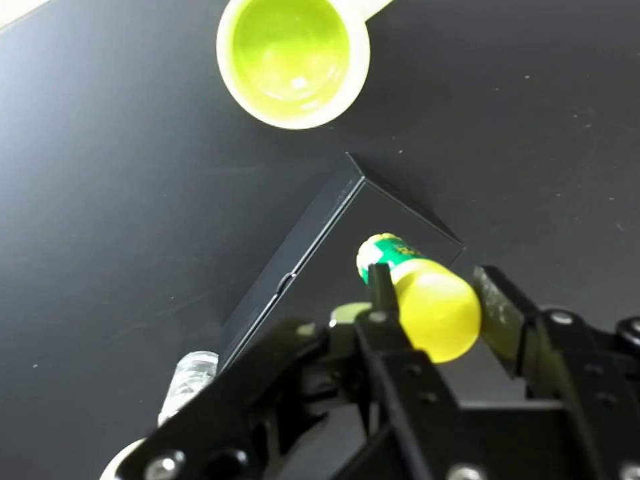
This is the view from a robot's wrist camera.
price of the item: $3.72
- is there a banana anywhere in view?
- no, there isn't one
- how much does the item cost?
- $3.72
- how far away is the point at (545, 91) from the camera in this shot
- About 40.1 centimetres.
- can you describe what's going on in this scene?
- a black gripper is holding a small yellow and green tube-shaped item above a black box on a dark surface. a cup with a bright yellow-green inside sits near the top, and a clear, shiny object is partly visible at the lower left.
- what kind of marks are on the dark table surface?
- small pale specks and faint scuffs
